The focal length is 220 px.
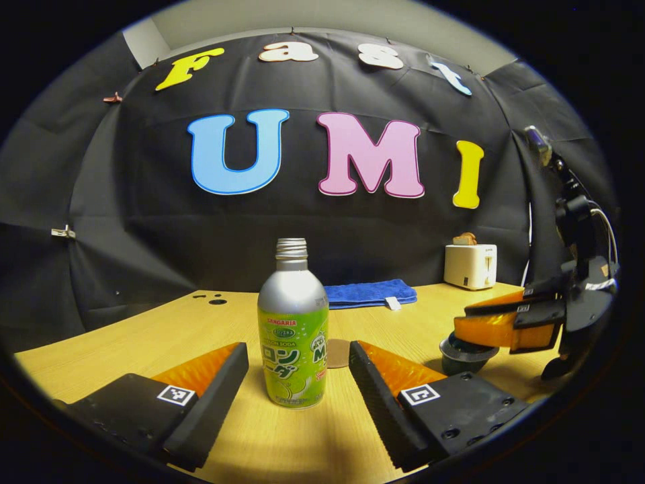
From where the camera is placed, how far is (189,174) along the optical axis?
48.2cm

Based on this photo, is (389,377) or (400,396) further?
(389,377)

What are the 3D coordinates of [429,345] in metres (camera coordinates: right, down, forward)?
(0.176, 0.182, 0.275)

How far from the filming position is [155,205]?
47.9cm

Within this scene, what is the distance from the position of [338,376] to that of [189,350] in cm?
22.3

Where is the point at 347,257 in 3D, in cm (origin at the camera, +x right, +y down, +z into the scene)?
(7.4, 5.2, 62.3)

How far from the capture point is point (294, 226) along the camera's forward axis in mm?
574

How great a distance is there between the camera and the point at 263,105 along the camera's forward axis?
0.479 metres

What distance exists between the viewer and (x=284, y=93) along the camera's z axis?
482 millimetres

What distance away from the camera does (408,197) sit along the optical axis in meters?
0.605

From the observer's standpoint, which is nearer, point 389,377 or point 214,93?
point 389,377

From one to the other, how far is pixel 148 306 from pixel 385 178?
86.6cm

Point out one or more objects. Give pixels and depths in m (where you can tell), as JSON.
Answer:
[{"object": "water bottle", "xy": [293, 335]}, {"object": "tabletop", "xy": [151, 336], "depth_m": 0.252}, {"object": "lid", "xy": [463, 351], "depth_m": 0.160}]

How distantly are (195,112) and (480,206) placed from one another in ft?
3.447

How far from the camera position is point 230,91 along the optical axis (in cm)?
45.4

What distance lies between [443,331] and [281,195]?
0.515 metres

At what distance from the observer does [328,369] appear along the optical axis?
9.12 inches

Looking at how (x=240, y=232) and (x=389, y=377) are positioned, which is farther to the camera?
(x=240, y=232)
